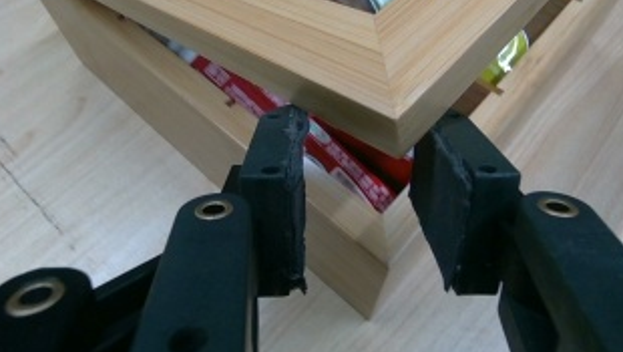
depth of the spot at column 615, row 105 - 24.1 cm.
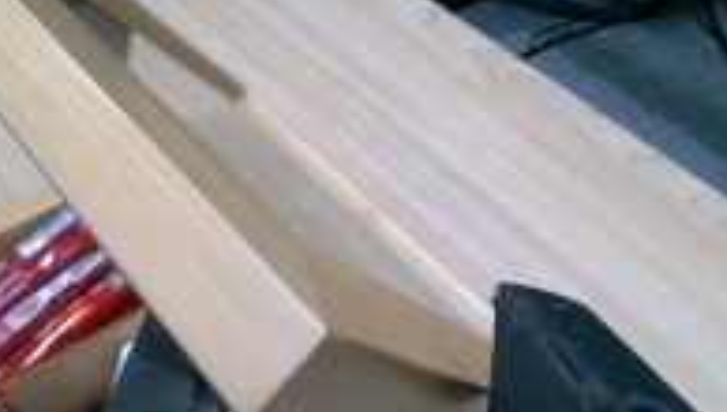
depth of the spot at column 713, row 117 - 155.1 cm.
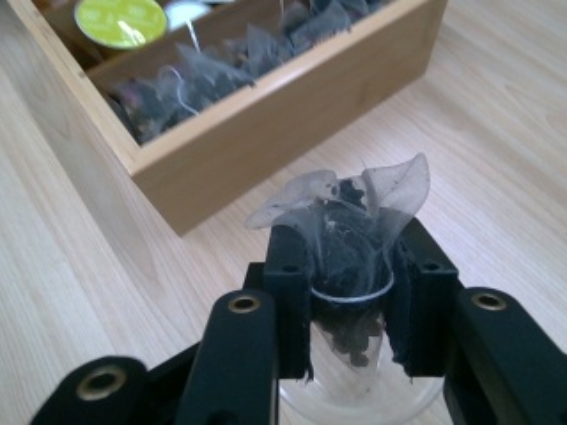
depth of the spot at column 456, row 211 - 24.7 cm.
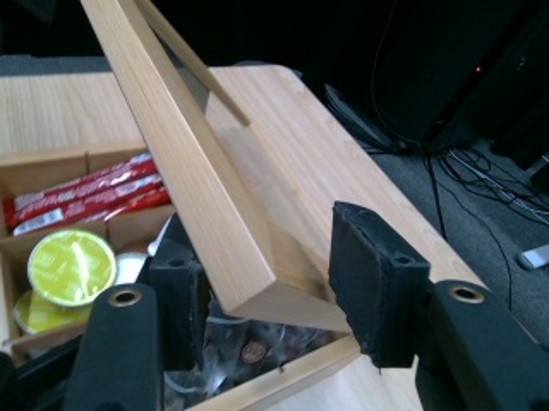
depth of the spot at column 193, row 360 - 7.5 cm.
